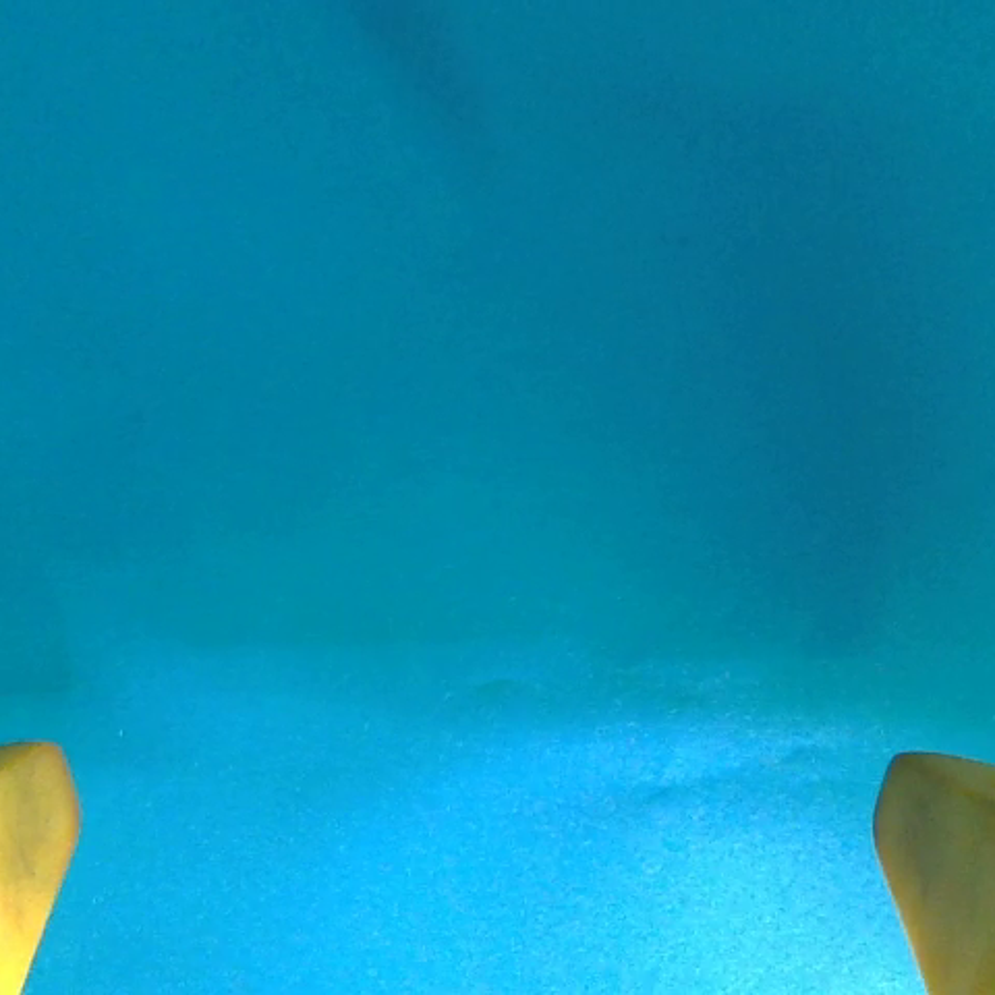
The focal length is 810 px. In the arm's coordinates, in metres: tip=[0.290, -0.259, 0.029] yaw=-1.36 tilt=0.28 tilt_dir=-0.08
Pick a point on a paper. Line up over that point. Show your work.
Paper: pixel (461, 415)
Going straight down, the gripper lands at: (461, 719)
Offset right in the image ≈ 0.000 m
Offset up in the image ≈ 0.042 m
Image right, in the arm's axes = (cos(yaw), sin(yaw)) = (cos(-1.36), sin(-1.36)) = (0.209, -0.978)
Image up, in the arm's axes = (-sin(yaw), cos(yaw)) = (0.978, 0.209)
Move = offset right · image right + offset up · image up = 0.000 · (0.209, -0.978) + 0.042 · (0.978, 0.209) = (0.041, 0.009) m
Goal = tip + move = (0.290, -0.259) + (0.041, 0.009) = (0.331, -0.250) m
Distance to move = √(0.041² + 0.009²) = 0.042 m
Lined up before the move (within 0.02 m)? 0.042 ≥ 0.02, so no
